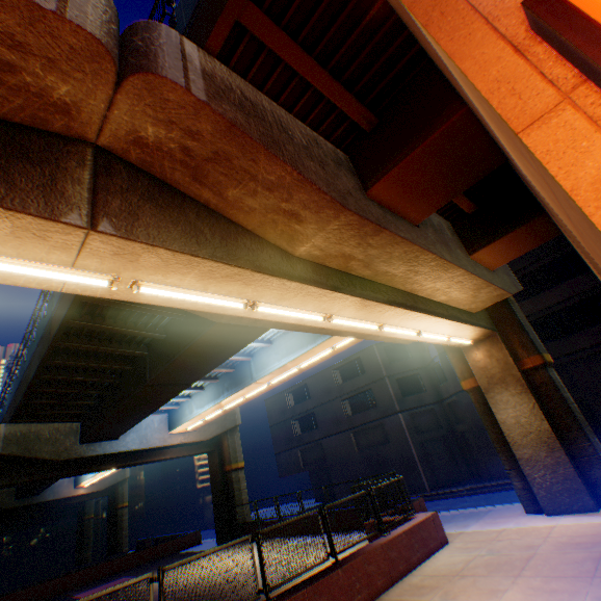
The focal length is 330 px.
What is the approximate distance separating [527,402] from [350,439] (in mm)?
20890

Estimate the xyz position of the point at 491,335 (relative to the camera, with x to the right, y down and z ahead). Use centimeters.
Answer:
(766, 138, 1373)

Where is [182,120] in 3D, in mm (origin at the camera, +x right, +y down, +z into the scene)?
(-1592, -2433, 4352)

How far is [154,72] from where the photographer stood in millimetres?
3927

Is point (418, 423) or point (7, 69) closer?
point (7, 69)

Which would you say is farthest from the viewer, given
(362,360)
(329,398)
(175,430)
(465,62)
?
(329,398)

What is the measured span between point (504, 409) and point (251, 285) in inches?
474

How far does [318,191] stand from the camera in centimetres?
537

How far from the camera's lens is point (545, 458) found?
1203 cm

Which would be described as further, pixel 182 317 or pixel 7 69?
pixel 182 317

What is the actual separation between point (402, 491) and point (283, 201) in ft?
38.1

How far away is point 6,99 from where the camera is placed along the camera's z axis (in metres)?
3.57

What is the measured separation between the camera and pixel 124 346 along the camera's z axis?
13.4 metres

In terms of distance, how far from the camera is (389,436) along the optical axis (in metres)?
28.4

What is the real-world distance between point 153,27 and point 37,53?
5.85 feet

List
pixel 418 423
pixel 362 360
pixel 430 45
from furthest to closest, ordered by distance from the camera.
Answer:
1. pixel 362 360
2. pixel 418 423
3. pixel 430 45

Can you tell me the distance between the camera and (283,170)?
198 inches

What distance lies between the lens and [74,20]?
3.27 m

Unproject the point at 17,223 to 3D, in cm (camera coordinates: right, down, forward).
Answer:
(-311, -85, 351)

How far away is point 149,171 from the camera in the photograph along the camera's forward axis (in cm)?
491

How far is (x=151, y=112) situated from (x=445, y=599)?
11.1 metres

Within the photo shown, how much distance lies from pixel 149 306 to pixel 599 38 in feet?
38.6
